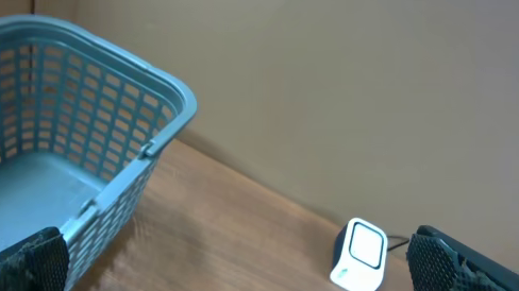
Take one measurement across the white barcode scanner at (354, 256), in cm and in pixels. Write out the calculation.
Real size ≈ 10.0 cm
Endpoints: (334, 253), (385, 261)
Size in pixels = √((385 - 334)² + (261 - 253)²) = 52 px
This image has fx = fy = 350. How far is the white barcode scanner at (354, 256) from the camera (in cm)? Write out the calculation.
Depth = focal length × real size / size in pixels = 350 × 10.0 / 52 = 67.3 cm
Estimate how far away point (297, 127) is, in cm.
73.5
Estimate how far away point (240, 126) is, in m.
0.777
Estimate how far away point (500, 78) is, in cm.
57.1
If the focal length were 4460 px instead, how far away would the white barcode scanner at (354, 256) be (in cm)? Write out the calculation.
Depth = focal length × real size / size in pixels = 4460 × 10.0 / 52 = 857.7 cm
